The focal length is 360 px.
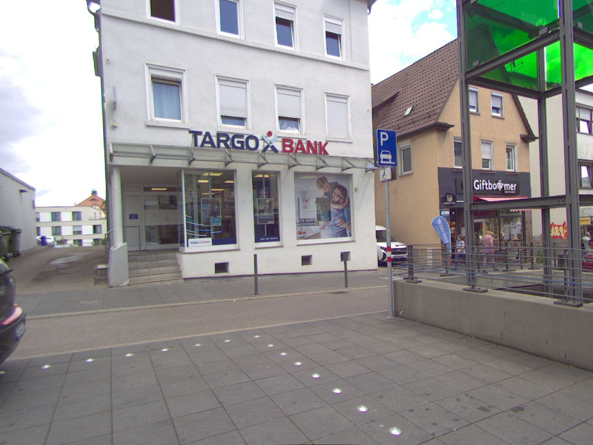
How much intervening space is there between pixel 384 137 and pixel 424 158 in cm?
1166

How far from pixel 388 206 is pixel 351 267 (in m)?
6.39

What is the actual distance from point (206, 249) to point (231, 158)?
2.88m

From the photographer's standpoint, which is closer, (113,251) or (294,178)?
(113,251)

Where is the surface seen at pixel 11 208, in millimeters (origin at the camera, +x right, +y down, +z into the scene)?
(-16401, -776, 22315)

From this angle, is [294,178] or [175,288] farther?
[294,178]

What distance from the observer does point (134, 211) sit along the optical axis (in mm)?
14750

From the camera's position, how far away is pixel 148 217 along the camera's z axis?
15.0 m

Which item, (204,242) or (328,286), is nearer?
(328,286)

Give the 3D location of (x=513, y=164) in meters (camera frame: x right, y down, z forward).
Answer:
(11.88, -3.03, 19.17)

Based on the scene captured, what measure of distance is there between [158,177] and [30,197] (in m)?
19.0

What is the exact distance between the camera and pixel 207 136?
11.1m

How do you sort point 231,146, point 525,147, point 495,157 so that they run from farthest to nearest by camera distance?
point 525,147, point 495,157, point 231,146

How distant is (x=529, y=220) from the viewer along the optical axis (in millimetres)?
23878

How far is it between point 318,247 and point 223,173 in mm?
4383

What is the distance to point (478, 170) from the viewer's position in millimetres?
17740

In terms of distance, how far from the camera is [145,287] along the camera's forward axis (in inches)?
396

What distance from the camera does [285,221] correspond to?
12947 millimetres

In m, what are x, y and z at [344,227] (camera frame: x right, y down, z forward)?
(1.89, 0.19, 14.27)

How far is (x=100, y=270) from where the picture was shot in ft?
39.2

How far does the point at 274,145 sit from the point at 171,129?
334 centimetres

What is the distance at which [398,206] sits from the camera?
61.5ft

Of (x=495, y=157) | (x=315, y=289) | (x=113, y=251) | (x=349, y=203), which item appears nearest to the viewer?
(x=315, y=289)
